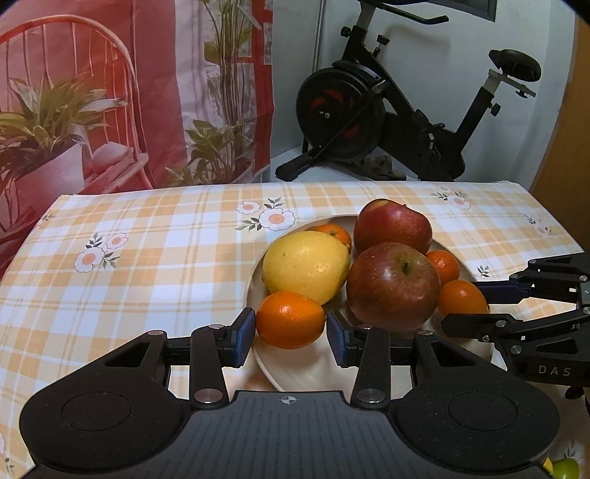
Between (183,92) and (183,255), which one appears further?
(183,92)

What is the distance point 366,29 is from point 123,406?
50.88 inches

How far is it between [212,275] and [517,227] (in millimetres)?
425

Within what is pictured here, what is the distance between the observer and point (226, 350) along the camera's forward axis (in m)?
0.098

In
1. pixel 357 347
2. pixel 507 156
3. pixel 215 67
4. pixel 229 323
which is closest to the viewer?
pixel 357 347

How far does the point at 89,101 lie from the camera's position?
332 millimetres

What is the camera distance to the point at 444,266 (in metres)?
0.201

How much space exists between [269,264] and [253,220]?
118 mm

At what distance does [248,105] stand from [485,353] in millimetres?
810

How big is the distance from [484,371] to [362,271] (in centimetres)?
11.3

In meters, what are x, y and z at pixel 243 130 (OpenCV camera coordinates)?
(-0.134, -0.357, 0.765)

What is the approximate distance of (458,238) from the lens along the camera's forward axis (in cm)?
28.5

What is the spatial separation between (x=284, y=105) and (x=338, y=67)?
384 mm

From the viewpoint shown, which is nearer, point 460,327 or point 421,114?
point 460,327

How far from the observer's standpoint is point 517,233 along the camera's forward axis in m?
0.300

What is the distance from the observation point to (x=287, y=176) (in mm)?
1300

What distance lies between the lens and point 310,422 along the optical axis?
0.051 metres

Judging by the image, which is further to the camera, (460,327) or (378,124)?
(378,124)

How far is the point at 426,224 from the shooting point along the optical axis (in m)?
0.209

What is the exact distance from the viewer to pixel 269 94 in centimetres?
79.2

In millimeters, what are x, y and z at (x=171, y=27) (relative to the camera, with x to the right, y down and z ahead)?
(-242, -459, 392)

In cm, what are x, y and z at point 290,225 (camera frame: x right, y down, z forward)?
(0.1, -2.5, 29.0)

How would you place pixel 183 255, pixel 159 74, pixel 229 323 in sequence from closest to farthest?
pixel 229 323
pixel 183 255
pixel 159 74
